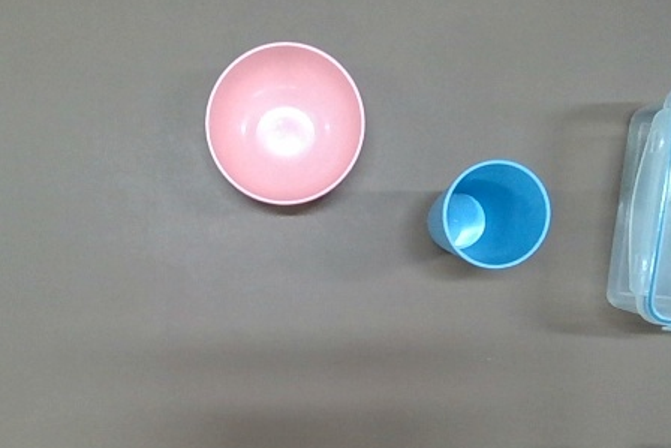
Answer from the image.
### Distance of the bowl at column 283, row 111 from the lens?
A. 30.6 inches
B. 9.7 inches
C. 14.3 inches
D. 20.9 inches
D

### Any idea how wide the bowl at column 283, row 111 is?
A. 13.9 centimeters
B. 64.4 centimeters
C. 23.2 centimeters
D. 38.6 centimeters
A

